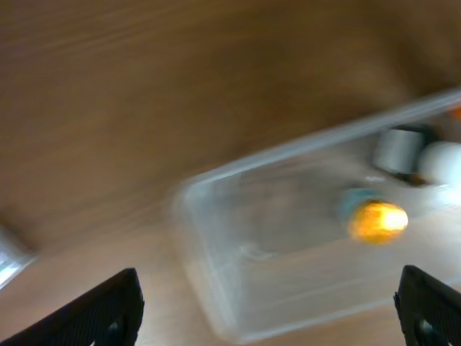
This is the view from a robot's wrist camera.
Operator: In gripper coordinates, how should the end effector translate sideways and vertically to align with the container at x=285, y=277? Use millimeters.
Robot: right: 14mm; down: 175mm
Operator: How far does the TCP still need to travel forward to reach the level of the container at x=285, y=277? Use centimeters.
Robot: approx. 18cm
